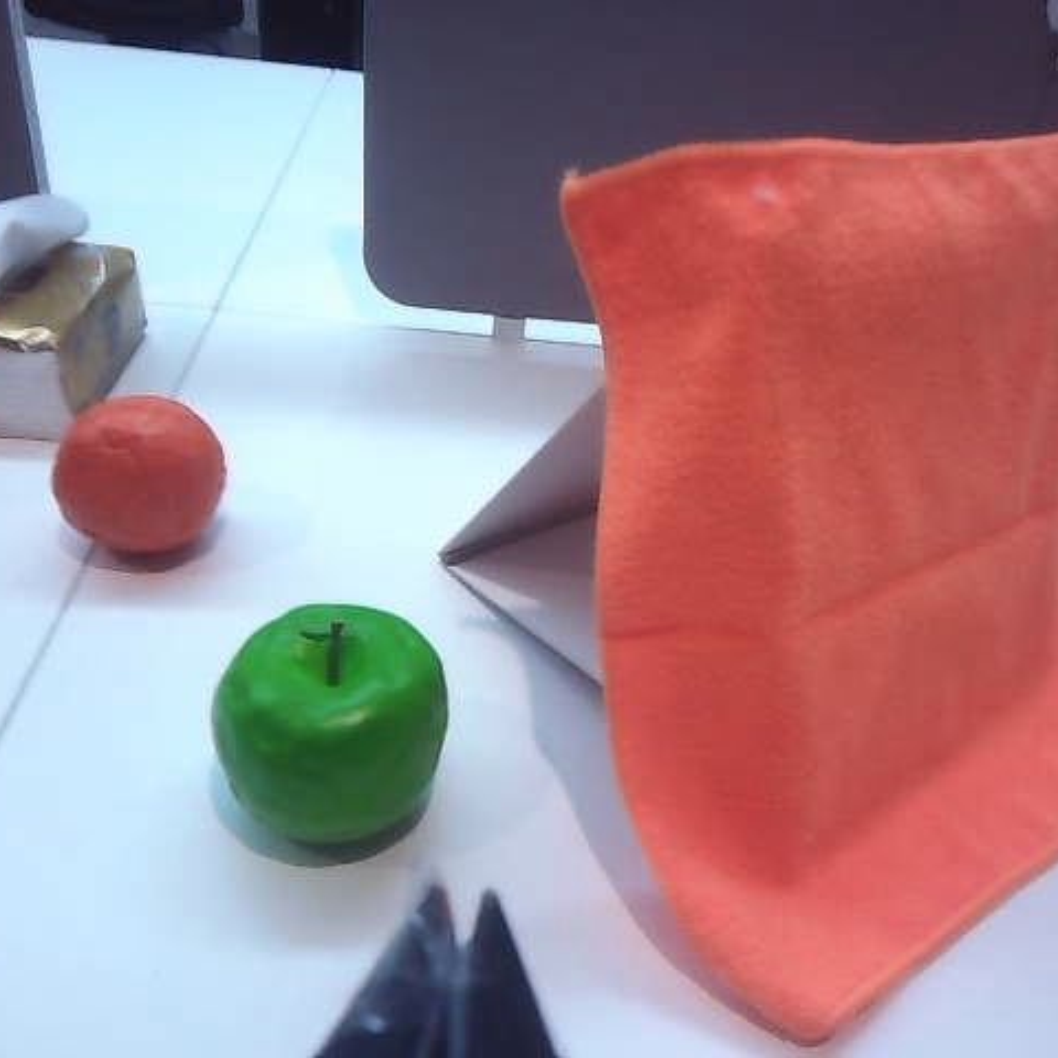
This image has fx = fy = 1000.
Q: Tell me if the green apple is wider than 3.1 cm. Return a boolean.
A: true
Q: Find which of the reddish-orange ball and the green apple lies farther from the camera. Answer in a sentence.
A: When the reddish-orange ball and the green apple are compared by camera distance, the farther is the reddish-orange ball.
